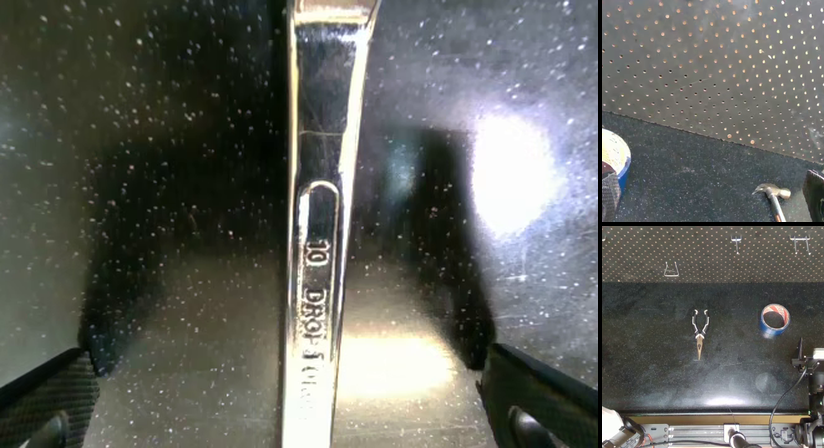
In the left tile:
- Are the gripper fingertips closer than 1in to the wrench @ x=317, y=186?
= No
